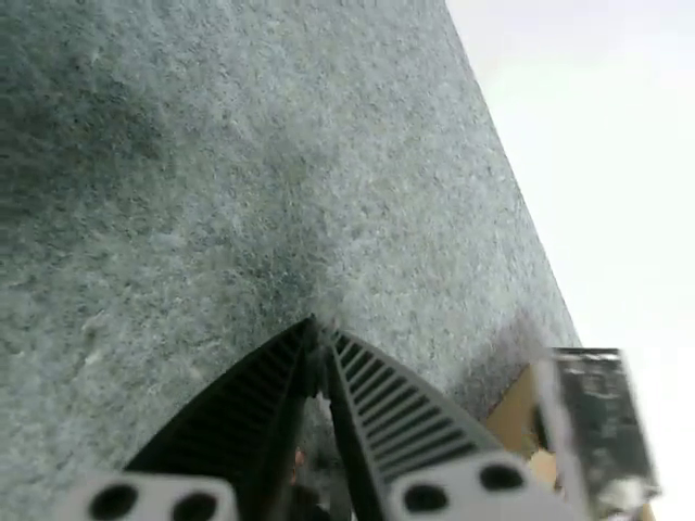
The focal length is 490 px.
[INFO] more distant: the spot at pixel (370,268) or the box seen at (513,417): The box seen at (513,417).
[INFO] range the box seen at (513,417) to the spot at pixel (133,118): 28.9 centimeters.
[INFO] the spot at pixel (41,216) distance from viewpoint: 17.6 centimeters.
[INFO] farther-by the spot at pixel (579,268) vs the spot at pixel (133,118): 26.5 centimeters.
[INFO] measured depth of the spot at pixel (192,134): 22.6 centimeters.
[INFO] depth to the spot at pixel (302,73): 28.3 centimeters.
